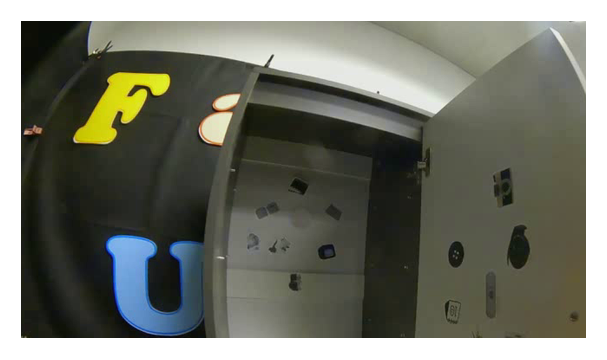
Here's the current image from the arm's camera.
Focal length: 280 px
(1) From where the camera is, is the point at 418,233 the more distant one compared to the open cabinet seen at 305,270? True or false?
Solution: false
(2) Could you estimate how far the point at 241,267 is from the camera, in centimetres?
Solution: 64.2cm, roughly.
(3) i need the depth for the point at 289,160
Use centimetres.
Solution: Depth: 76.9cm.
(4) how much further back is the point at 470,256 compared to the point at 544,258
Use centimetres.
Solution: Just about 12.3cm.
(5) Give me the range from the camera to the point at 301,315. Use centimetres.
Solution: I'd say 61.5cm.
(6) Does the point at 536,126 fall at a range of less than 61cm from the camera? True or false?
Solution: true
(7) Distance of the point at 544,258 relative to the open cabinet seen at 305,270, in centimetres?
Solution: I get 55.8cm.
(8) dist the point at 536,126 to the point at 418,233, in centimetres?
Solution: Approximately 31.9cm.
